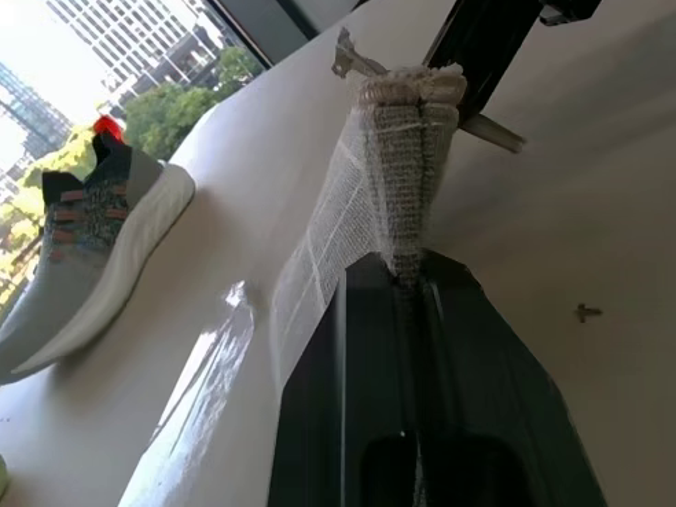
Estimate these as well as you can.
Please report the distance between the lens and the spot at pixel (628, 133). Give it in inches. Round it. -> roughly 8 in
Does the camera see the spot at pixel (11, 455) at a greater distance than the spot at pixel (280, 81)? -> no
In terms of distance to the camera, which is greater: the spot at pixel (149, 297) or the spot at pixel (621, 70)? -> the spot at pixel (149, 297)
Is the spot at pixel (378, 102) set back farther from the camera than the spot at pixel (215, 125)? -> no
